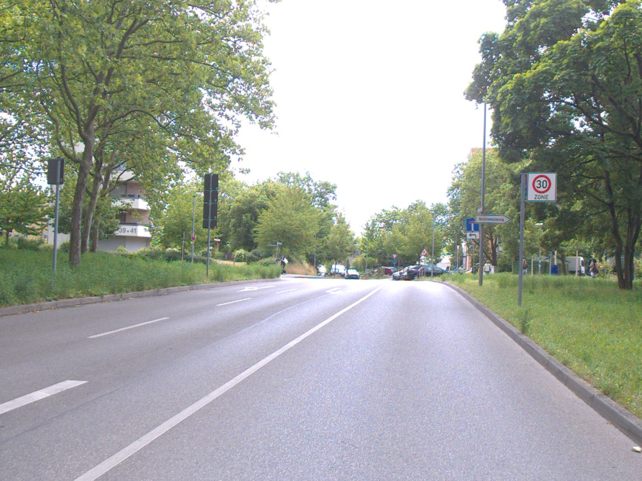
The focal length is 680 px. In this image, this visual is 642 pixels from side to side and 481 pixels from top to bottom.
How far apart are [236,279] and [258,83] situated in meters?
8.37

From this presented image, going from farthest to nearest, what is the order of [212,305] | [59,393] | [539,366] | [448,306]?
[448,306] → [212,305] → [539,366] → [59,393]

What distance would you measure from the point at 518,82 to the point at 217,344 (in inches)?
432

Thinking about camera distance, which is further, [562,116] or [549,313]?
[562,116]

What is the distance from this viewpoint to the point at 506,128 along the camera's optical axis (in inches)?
723

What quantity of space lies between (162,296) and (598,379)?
14.1m

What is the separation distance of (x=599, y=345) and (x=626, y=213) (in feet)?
62.4

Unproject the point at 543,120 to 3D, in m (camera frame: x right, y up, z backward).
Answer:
(7.22, 3.74, -22.23)

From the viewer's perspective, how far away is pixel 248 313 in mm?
14433

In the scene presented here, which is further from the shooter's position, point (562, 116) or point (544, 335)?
point (562, 116)

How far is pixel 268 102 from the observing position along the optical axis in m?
23.5

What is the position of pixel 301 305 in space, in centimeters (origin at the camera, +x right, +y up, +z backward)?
(-49, -153, -1684)

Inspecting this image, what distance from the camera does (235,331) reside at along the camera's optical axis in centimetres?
1168

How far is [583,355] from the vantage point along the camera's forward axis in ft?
28.5

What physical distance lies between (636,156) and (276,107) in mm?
11538

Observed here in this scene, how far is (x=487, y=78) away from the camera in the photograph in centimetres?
2098

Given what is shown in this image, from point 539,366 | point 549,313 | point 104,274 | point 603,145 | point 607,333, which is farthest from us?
point 603,145

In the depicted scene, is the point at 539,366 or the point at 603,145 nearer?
the point at 539,366

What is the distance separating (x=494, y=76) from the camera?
64.3 ft

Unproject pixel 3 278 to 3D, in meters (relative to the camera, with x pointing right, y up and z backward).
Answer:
(-6.72, -0.77, -14.47)

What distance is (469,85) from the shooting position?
2070cm

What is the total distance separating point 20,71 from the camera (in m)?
31.0

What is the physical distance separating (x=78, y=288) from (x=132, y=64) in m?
5.85
